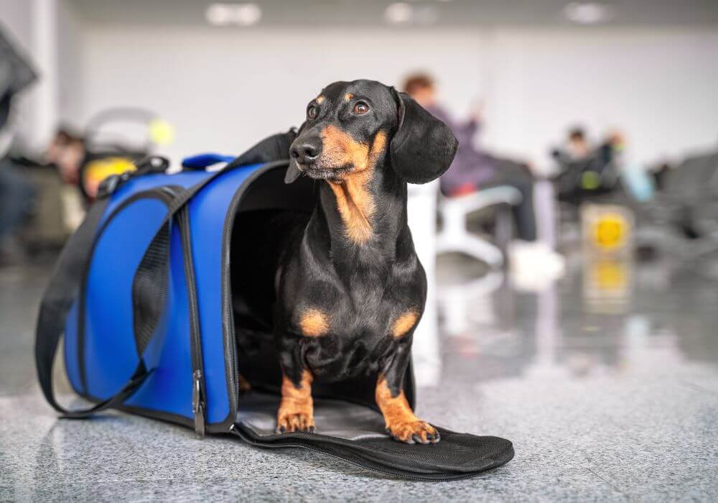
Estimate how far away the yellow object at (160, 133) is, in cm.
527.7
